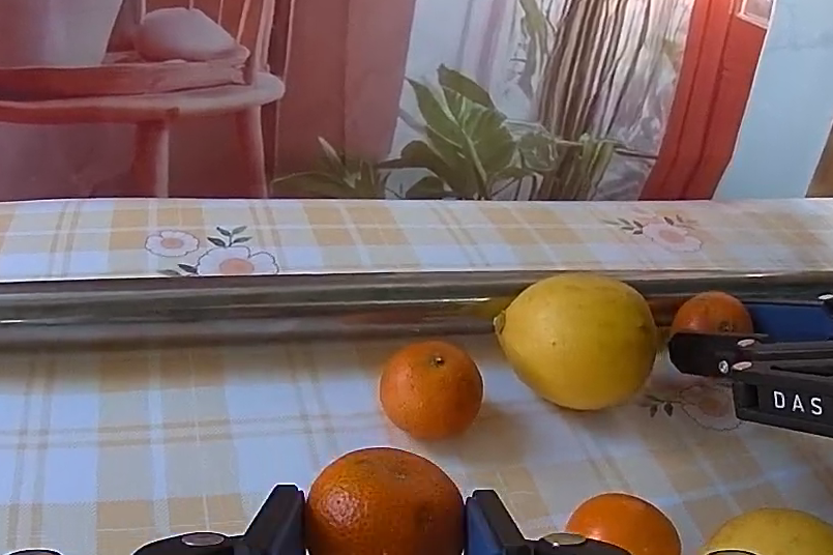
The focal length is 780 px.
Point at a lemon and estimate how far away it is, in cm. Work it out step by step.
Pixel: (581, 338)
Edges: (510, 363), (653, 319)
Size in pixels = √((653 − 510)² + (363 − 319)²) = 150 px
Actual size ≈ 5.9 cm
Depth = focal length × actual size ÷ size in pixels = 780 × 5.9 ÷ 150 = 30.7 cm
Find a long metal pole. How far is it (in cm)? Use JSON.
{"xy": [121, 310], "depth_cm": 29.3}
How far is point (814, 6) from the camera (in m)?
0.932
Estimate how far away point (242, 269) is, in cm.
36.7
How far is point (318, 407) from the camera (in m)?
0.294
